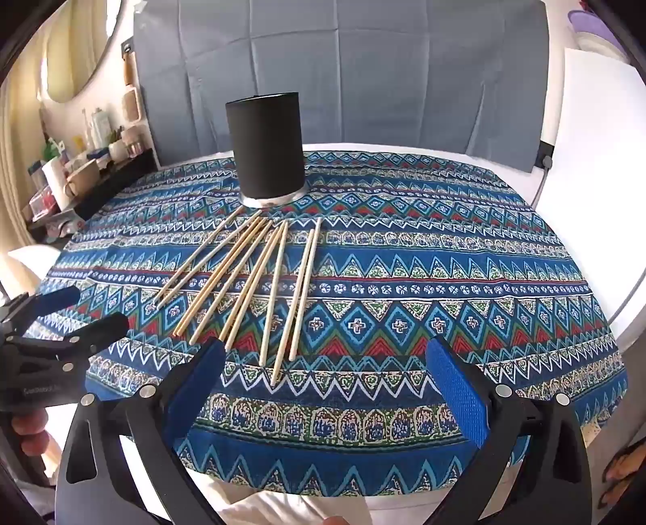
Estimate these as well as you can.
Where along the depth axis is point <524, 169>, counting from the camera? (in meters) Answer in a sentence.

The camera sees point <524, 169> at a depth of 0.514 meters.

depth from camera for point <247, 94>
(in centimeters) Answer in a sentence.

Point <247, 94> has a depth from the camera of 48.8 centimeters.

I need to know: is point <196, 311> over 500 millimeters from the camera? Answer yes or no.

no

